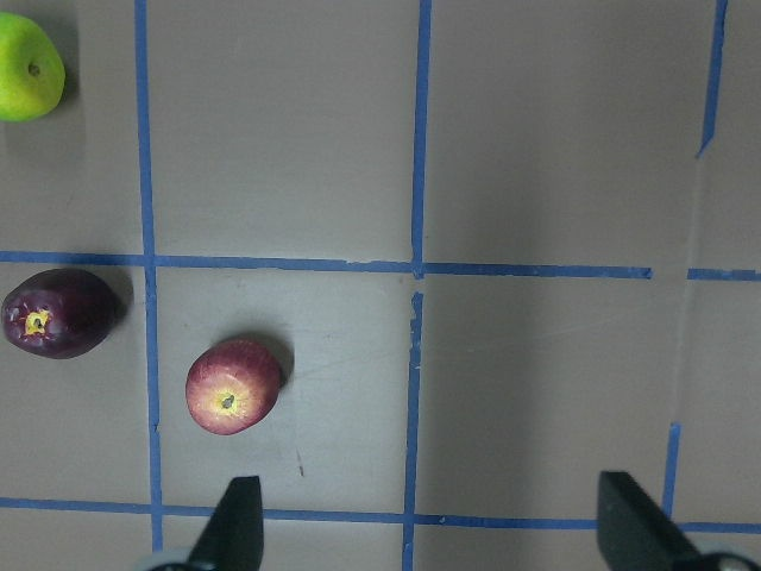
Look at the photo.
Turning the picture a quarter turn counterclockwise, is the red apple at (233, 380) then above or below the dark purple-maroon apple at (60, 314)?
[1] above [2] below
[1] above
A person facing the same way as the camera: which side of the red apple at (233, 380) is the dark purple-maroon apple at (60, 314) on for them, left or right?
[1] right [2] left
[2] left
